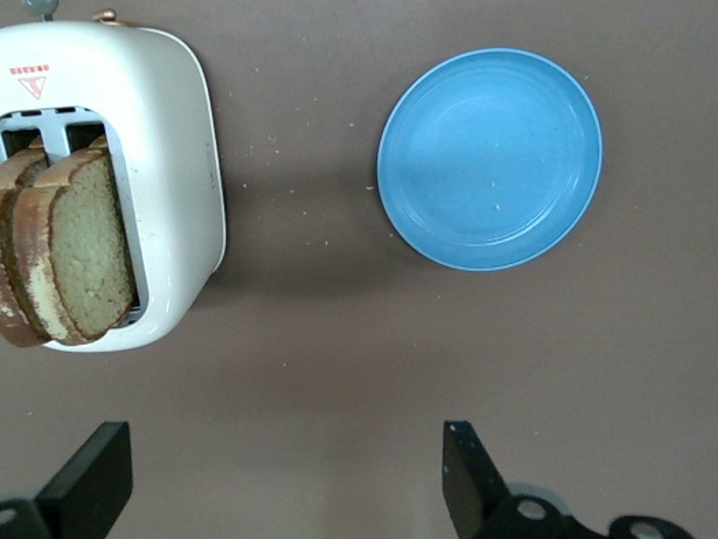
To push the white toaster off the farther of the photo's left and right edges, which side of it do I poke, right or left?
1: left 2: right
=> 1
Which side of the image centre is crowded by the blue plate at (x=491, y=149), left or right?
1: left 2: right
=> 2
